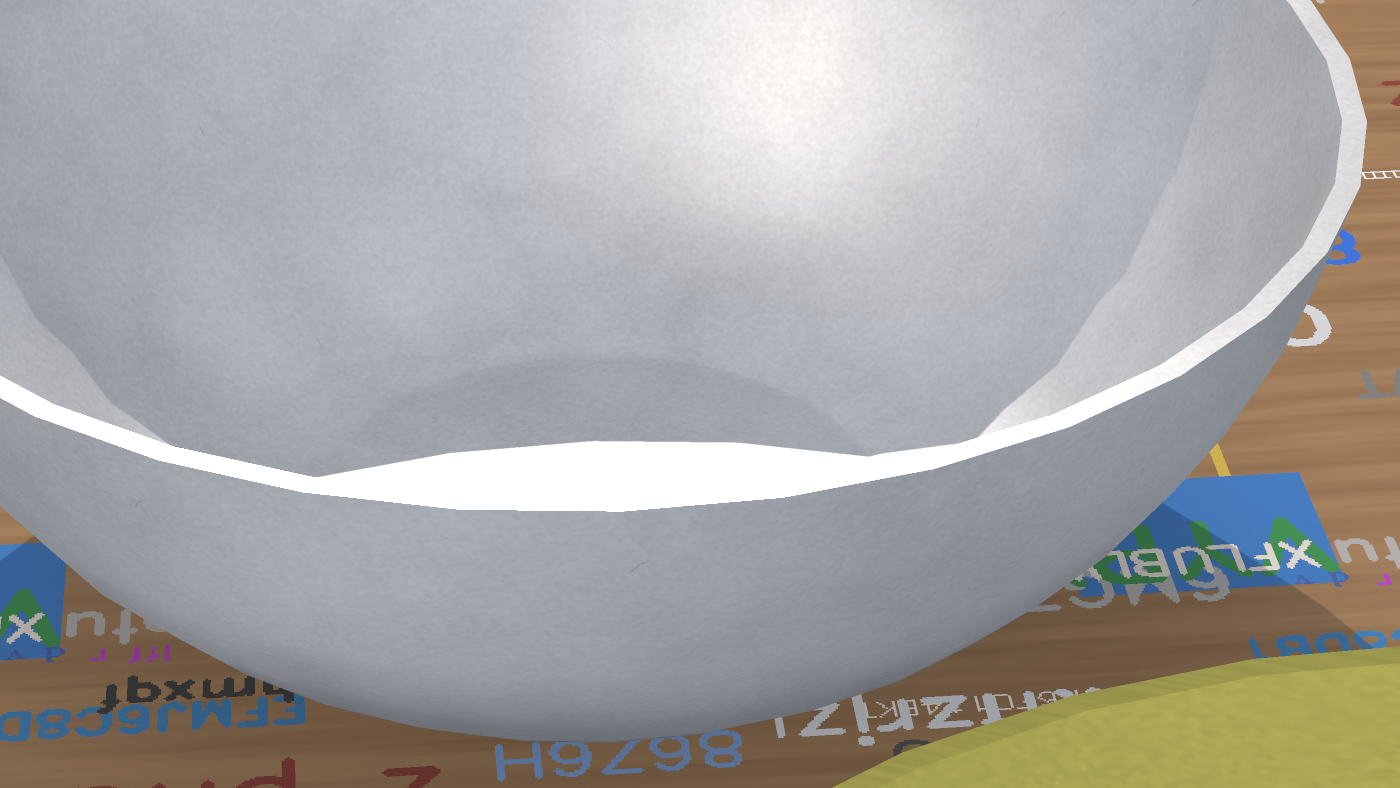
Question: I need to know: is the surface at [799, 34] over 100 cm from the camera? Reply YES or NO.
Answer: NO

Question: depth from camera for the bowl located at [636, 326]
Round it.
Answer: 54 cm

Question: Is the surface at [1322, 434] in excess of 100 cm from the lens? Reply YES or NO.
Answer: NO

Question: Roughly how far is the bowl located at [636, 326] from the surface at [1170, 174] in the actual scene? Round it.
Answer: 8 cm

